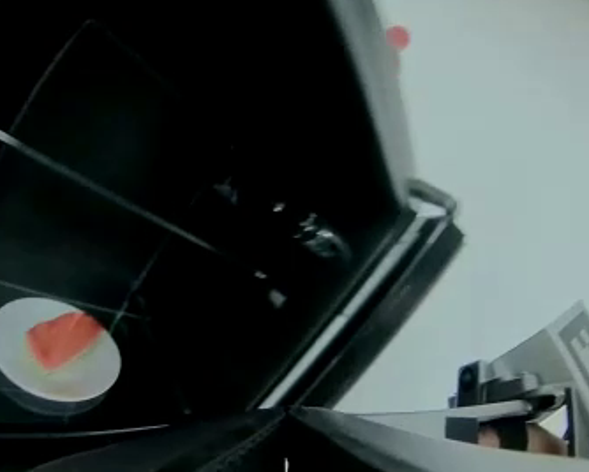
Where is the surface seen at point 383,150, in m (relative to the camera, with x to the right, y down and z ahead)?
(0.072, -0.071, 0.210)

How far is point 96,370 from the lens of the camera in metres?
0.244

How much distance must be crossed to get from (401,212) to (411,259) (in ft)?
0.173

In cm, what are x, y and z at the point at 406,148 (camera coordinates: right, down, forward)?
(10.2, -8.2, 23.3)

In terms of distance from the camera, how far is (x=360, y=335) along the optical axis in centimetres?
26.9

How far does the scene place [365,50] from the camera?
0.146m

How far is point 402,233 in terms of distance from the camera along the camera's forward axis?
0.916ft

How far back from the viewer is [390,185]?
0.818 feet

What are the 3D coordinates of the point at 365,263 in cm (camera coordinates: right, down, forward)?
(7.7, 2.9, 28.2)

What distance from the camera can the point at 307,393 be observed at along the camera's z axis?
26.4cm

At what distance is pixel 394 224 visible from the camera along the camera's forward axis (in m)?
0.282

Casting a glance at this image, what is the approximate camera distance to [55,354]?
206mm

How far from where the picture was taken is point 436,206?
0.276 meters
